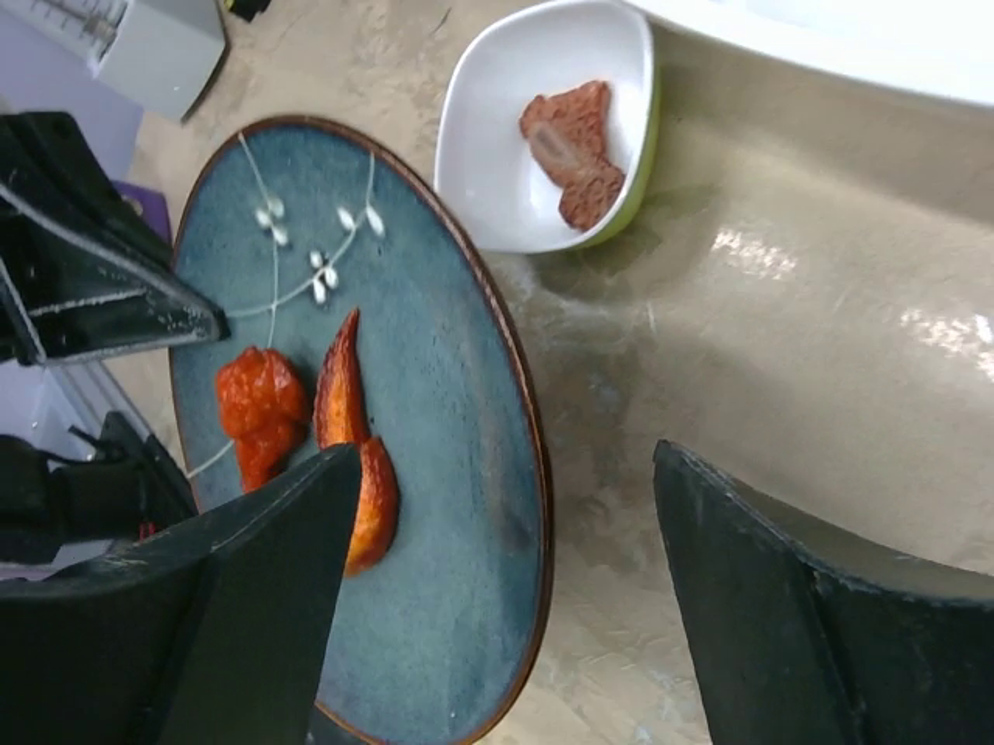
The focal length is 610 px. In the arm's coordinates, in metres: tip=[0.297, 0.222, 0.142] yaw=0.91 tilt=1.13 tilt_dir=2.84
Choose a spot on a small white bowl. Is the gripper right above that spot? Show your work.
Small white bowl: pixel (488, 174)
Where the gripper would land: (507, 455)
Error right in the image ≈ -0.080 m
Error up in the image ≈ 0.133 m
Image right, in the arm's axes = (cos(yaw), sin(yaw)) = (cos(0.91), sin(0.91)) = (0.614, 0.790)
Image up, in the arm's axes = (-sin(yaw), cos(yaw)) = (-0.790, 0.614)
Move = error right × image right + error up × image up = -0.080 × (0.614, 0.790) + 0.133 × (-0.790, 0.614) = (-0.154, 0.018) m
New position = tip + move = (0.297, 0.222) + (-0.154, 0.018) = (0.143, 0.240) m
Distance to move = √((-0.154)² + 0.018²) = 0.155 m
Lined up (within 0.02 m)? 0.155 ≥ 0.02, so no
